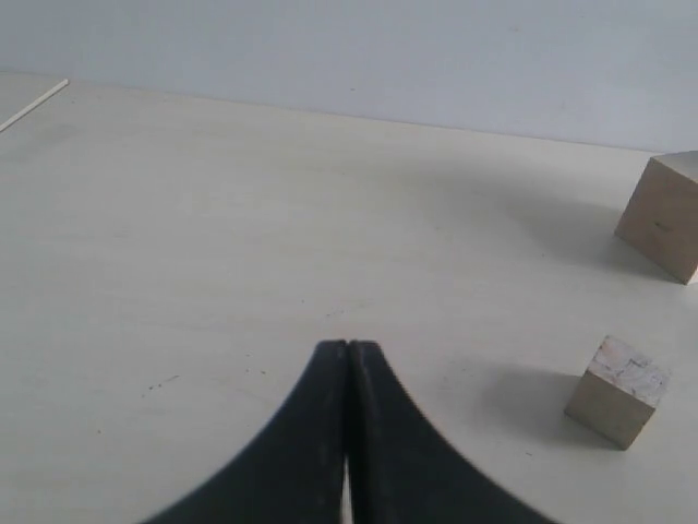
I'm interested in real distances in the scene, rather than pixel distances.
Measured point to point, the point at (337,173) and the point at (99,40) are 32.9cm apart.
The scene depth at the point at (224,336) is 35.0cm.
In camera coordinates, the point at (37,409) has a depth of 29.5cm.
Going straight from the point at (72,474) to the point at (65,61) covers 53.4cm.
